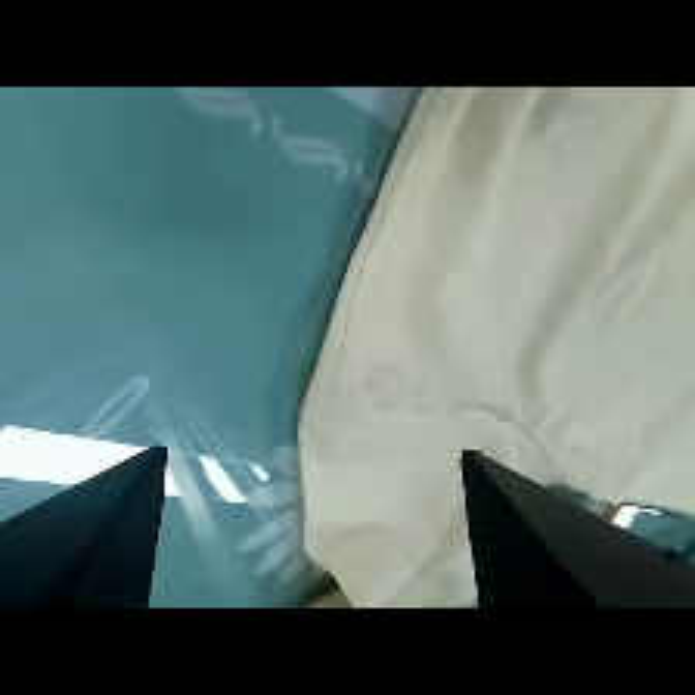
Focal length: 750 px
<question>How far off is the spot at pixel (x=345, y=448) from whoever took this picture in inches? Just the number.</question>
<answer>12.5</answer>
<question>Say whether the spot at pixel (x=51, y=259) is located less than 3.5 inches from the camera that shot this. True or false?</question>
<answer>false</answer>
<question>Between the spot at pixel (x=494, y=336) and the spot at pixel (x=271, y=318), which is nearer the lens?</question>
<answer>spot at pixel (x=271, y=318)</answer>
